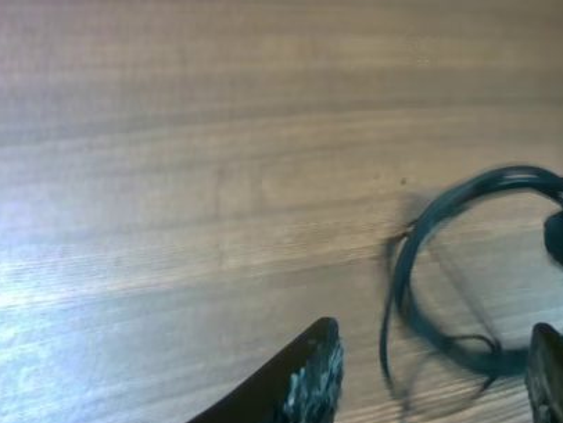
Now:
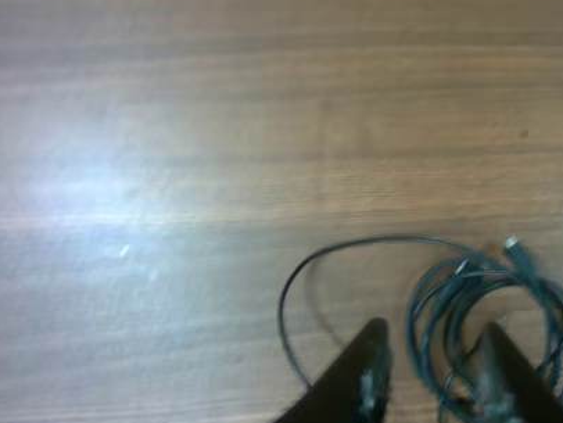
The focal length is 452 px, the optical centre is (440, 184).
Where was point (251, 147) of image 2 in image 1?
[148, 216]
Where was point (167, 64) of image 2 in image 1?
[56, 146]
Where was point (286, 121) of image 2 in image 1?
[182, 189]
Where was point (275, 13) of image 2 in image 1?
[167, 94]
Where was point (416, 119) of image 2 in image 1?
[306, 178]
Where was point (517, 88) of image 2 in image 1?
[394, 144]
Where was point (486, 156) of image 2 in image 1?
[371, 204]
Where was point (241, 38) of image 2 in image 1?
[135, 118]
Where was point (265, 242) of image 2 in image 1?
[166, 303]
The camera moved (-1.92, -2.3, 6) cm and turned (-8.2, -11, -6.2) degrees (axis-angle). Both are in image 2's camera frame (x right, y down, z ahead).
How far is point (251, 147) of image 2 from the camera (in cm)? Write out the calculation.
In image 1: (148, 216)
Lens distortion: small
Without the rotation = (148, 216) rotated by (8.2, 11, 6.2) degrees = (259, 127)
Parallax in y = 127 − 147 = -20 px
Pixels from centre = 127 − 184 = -57 px
Depth = (focal length × move down − pixels from centre × move ahead) / parallax = (452 × (-2.3) − (-57) × 6) / (-20) = (-1039.6 − (-342)) / (-20) = -697.6 / (-20) = 34.9 cm
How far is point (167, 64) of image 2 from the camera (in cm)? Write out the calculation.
In image 1: (56, 146)
Lens distortion: too large to triangulate
Depth by eye ≈ 35.7 cm
